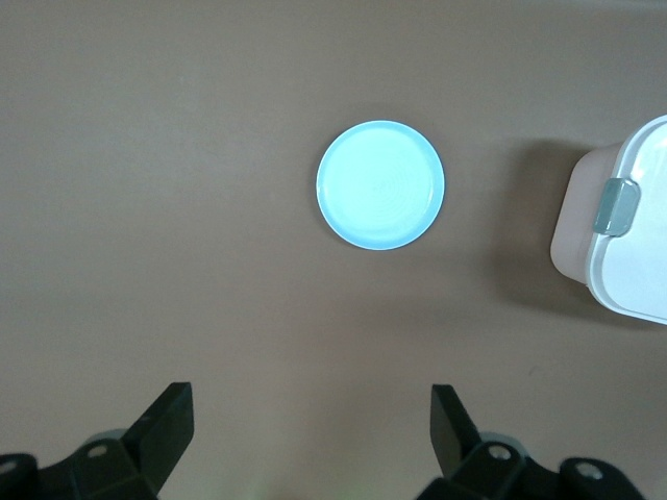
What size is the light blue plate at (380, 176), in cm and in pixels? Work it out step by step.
True size ≈ 18.5 cm
Edge pixels: (380, 121), (380, 249)
Apparent size = 249 - 121 = 128 px
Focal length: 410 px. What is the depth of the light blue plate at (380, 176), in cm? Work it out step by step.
Distance from the camera = focal length · true size / apparent size = 410 · 18.5 / 128 = 59.3 cm
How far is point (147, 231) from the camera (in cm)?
60.7
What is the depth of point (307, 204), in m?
0.61
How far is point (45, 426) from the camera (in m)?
0.65
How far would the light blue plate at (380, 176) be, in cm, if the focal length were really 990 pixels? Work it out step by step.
Distance from the camera = focal length · true size / apparent size = 990 · 18.5 / 128 = 143.1 cm
